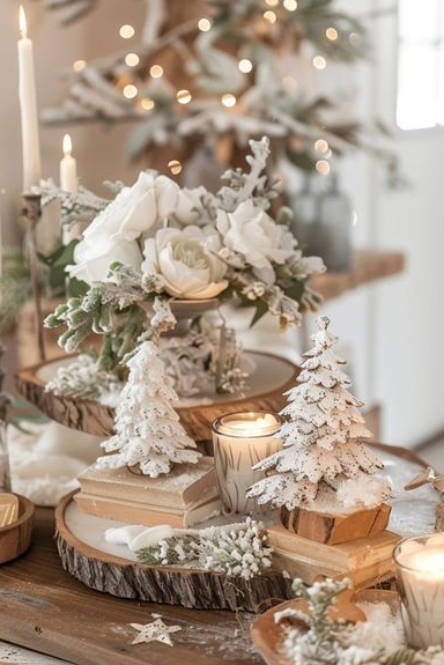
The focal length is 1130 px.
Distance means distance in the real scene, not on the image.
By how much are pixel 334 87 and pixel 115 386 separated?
2135 mm

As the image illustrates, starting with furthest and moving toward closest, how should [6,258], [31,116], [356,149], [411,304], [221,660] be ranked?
[411,304] → [356,149] → [6,258] → [31,116] → [221,660]

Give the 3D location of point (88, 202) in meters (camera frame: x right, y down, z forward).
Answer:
(-0.16, -0.15, 1.33)

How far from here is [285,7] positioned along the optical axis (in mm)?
2445

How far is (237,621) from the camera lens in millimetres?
1098

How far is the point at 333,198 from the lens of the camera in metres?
2.76

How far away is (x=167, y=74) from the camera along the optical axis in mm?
2586

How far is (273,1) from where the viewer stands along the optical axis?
243 cm

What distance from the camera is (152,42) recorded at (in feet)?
7.95

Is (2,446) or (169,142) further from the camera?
(169,142)

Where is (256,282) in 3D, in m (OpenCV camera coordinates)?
(0.04, -0.06, 1.27)

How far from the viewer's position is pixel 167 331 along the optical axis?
134 centimetres

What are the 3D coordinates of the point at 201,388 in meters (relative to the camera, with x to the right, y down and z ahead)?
(-0.02, 0.07, 1.37)

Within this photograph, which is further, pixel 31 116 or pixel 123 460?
pixel 31 116

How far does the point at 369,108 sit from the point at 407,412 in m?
1.09

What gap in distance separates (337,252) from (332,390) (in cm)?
172

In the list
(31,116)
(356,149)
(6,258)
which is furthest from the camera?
(356,149)

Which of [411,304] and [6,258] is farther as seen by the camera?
[411,304]

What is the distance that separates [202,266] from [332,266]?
5.17ft

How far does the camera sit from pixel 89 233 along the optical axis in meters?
1.26

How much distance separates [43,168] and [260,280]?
1.30 meters

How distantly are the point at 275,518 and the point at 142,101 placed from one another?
1408 mm

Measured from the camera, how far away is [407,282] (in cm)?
389
